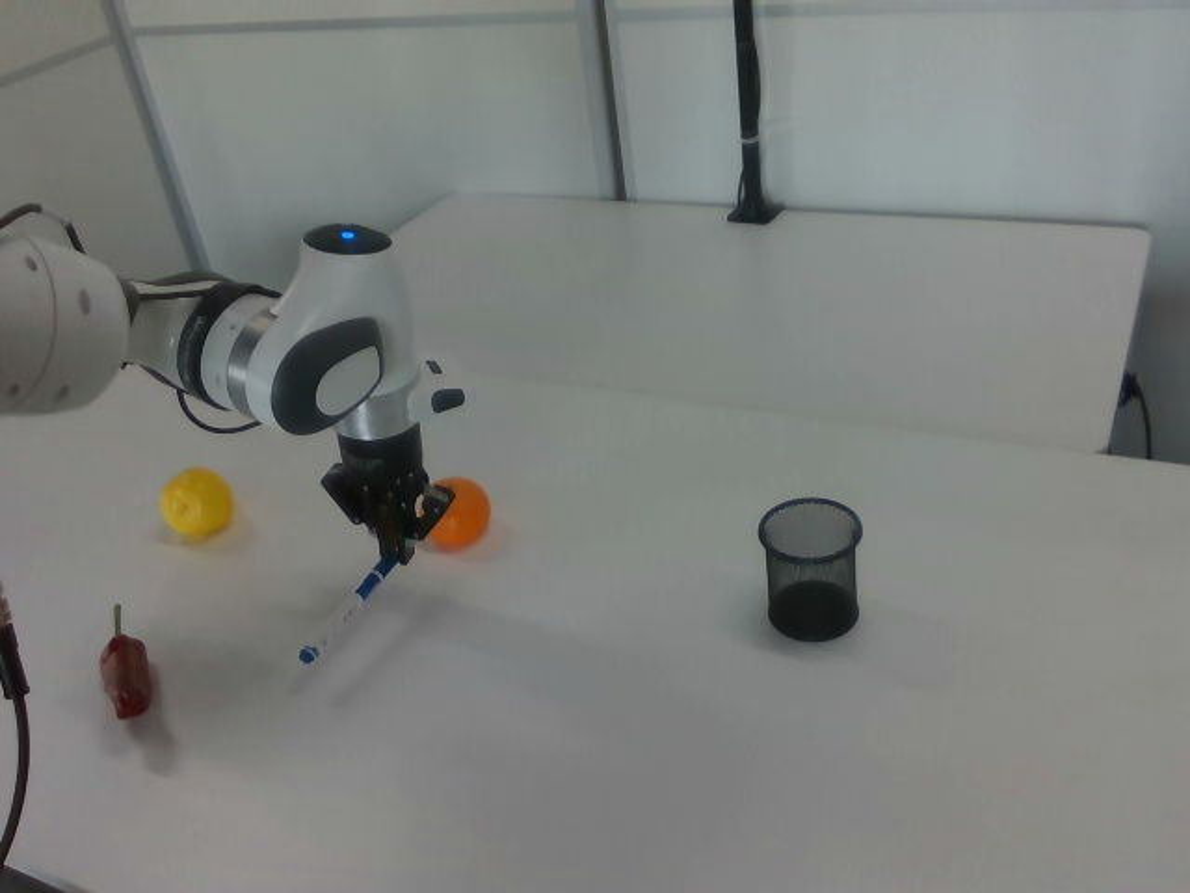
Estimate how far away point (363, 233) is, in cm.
91.4
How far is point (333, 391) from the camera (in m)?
0.877
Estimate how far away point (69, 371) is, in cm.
65.7
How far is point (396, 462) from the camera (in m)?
1.019
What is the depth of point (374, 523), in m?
1.098
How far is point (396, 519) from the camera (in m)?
1.076
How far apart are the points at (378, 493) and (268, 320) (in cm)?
25.4
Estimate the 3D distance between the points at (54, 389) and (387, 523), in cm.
48.3
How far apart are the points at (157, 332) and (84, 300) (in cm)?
21.6
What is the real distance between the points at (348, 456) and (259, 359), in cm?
18.4
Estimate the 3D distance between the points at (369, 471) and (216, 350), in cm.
19.8
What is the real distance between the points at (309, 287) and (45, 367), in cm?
26.0
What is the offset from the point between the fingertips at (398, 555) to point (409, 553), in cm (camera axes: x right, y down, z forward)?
1.4, -0.4, -1.9
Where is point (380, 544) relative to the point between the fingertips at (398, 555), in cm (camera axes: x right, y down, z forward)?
-1.5, -1.3, -1.9
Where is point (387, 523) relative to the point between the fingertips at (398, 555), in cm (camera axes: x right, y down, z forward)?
-0.8, -3.3, -2.0
